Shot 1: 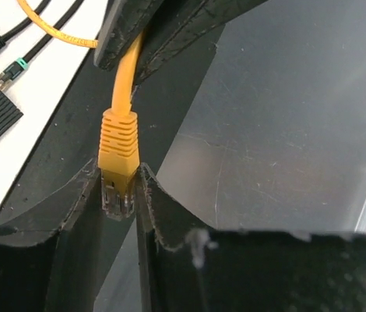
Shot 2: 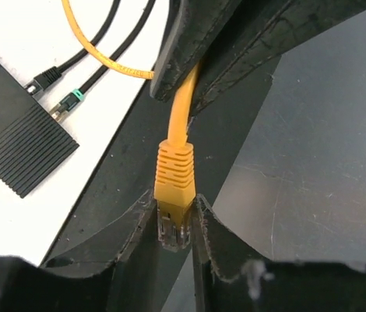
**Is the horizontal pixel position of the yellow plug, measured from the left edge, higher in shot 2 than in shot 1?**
Yes.

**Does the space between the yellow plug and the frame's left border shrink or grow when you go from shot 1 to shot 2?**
Grow.

